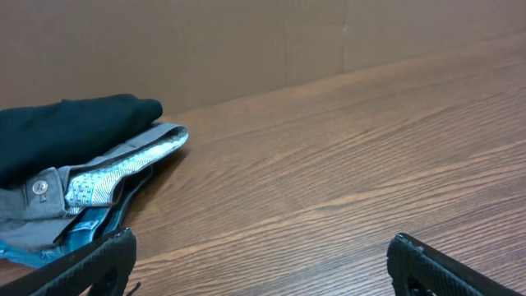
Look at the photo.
Along where the gripper points, the separation between its tips and the black cloth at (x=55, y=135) is 8.1 inches.
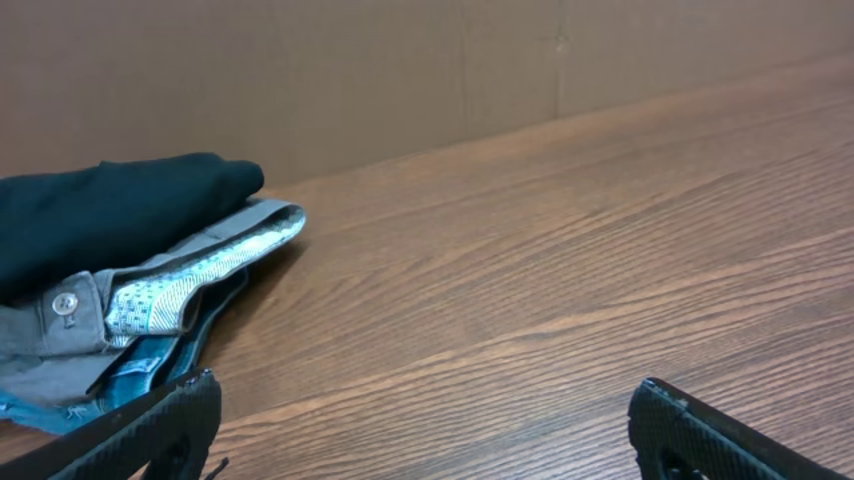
Along where the gripper points, the separation between its tips and the black cloth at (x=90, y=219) is 8.1 inches.
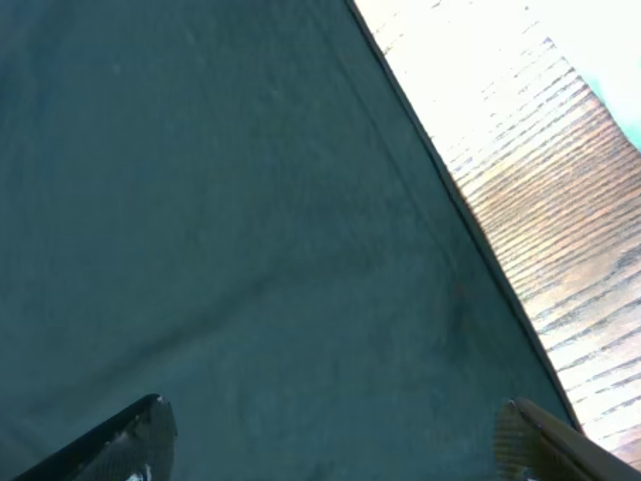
Along where the gripper points, the separation between its tips and the black fabric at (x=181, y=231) is 7.8 inches.
